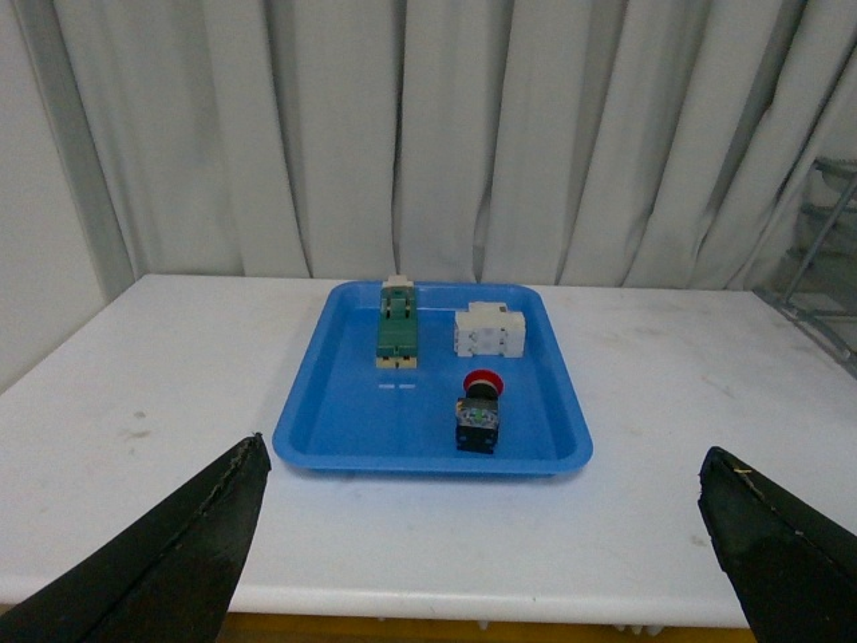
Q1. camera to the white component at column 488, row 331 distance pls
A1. 58.3 cm

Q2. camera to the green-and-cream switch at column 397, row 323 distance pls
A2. 59.3 cm

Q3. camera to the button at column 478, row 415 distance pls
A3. 46.3 cm

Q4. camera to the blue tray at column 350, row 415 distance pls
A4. 51.5 cm

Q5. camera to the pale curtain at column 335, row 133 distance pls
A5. 64.1 cm

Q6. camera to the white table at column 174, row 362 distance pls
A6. 58.8 cm

